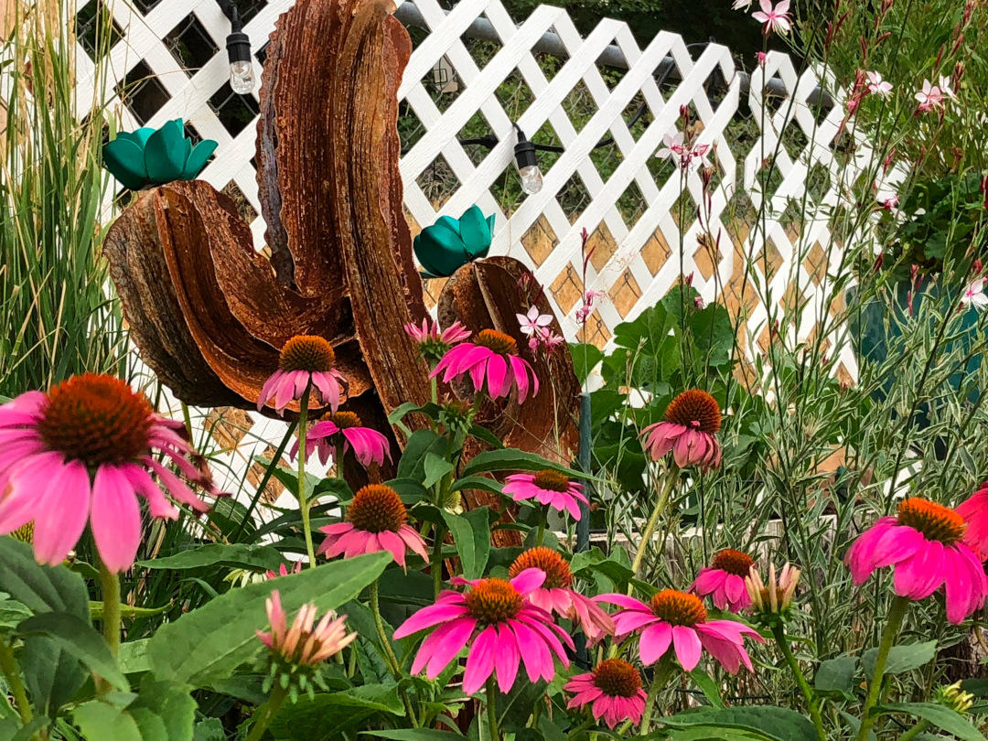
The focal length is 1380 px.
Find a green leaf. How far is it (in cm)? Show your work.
Pixel: (245, 616)
Endpoints: (152, 667), (390, 554)
Span in pixels = sqrt((390 - 152)^2 + (667 - 554)^2) = 263 px
Real span ≈ 11.4 cm
Distance = focal length * real span / span in pixels = 1380 * 11.4 / 263 = 59.8 cm
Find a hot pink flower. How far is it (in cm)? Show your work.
Pixel: (489, 632)
Endpoints: (394, 634), (564, 632)
Span in pixels = sqrt((564 - 394)^2 + (634 - 632)^2) = 170 px
Real span ≈ 8.9 cm
Distance = focal length * real span / span in pixels = 1380 * 8.9 / 170 = 72.2 cm
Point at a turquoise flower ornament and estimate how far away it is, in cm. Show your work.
Pixel: (155, 156)
Endpoints: (102, 161), (215, 147)
Span in pixels = sqrt((215 - 102)^2 + (161 - 147)^2) = 114 px
Real span ≈ 10.8 cm
Distance = focal length * real span / span in pixels = 1380 * 10.8 / 114 = 130.7 cm
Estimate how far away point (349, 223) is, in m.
1.35
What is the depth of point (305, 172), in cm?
135.5
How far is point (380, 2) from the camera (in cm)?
134.5
